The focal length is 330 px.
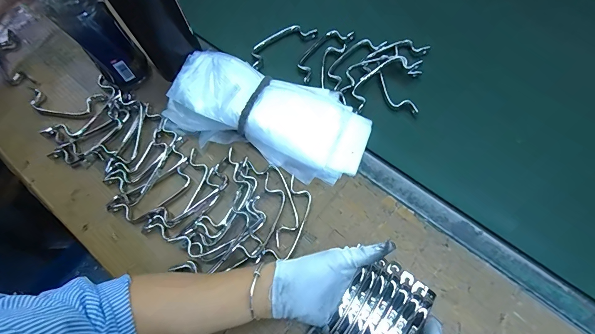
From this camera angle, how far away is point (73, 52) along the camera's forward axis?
56.1 cm

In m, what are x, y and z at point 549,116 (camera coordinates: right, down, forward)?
(0.649, -0.131, 0.846)

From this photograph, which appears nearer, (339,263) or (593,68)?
(339,263)

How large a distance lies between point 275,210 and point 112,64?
12.50 inches

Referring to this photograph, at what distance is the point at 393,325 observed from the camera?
35.4cm

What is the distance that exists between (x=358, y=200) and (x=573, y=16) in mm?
719

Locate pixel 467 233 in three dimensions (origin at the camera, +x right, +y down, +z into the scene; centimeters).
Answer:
(22.0, 8.6, 42.4)

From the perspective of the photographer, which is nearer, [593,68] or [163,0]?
[163,0]

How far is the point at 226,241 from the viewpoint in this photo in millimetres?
423

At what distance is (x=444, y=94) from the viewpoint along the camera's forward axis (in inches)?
36.99

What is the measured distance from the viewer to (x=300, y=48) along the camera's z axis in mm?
557

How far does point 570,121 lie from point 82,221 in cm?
106.2

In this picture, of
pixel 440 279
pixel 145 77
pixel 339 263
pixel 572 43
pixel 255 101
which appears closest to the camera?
pixel 339 263

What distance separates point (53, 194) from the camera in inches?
18.78

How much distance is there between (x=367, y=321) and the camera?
14.15 inches

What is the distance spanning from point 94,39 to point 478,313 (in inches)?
23.50

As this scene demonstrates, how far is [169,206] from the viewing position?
46.1 centimetres

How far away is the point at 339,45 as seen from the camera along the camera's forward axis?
1.839 ft

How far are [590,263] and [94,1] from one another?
106.9 centimetres

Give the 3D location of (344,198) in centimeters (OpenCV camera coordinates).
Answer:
(6.5, 4.3, 45.3)

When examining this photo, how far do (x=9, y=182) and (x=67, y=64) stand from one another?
391 mm

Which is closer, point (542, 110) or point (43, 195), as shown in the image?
point (43, 195)

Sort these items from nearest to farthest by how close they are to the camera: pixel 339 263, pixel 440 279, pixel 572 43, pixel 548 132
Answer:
pixel 339 263 < pixel 440 279 < pixel 572 43 < pixel 548 132
